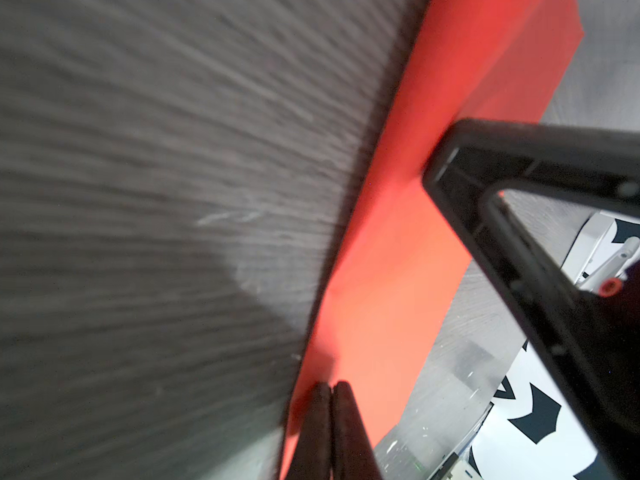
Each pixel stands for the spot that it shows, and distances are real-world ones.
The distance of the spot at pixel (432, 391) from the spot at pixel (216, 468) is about 6.9 in.
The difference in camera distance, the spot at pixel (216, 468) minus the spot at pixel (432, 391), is -5.1 in.
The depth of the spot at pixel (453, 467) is 17.8 in.
